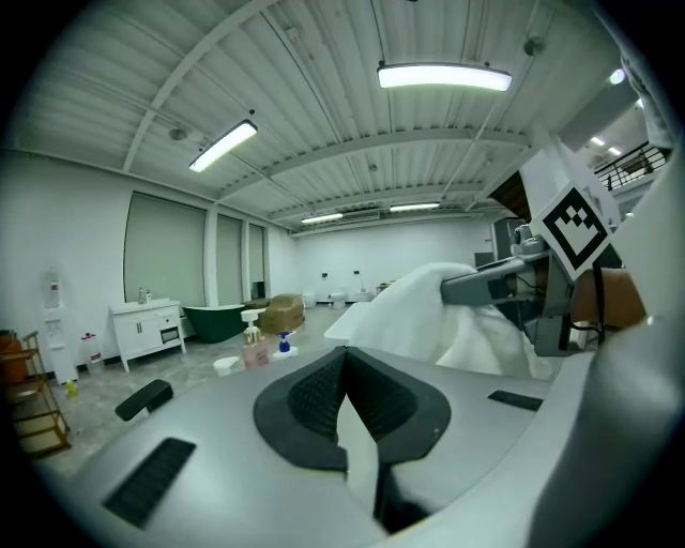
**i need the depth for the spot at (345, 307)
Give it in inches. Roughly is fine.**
Approx. 196 inches.

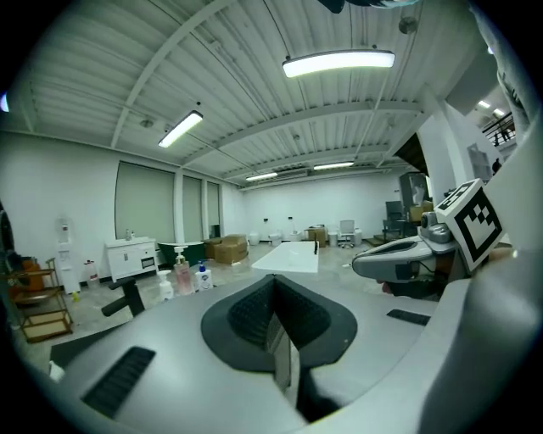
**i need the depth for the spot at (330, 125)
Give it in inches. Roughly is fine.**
Approx. 88 inches.

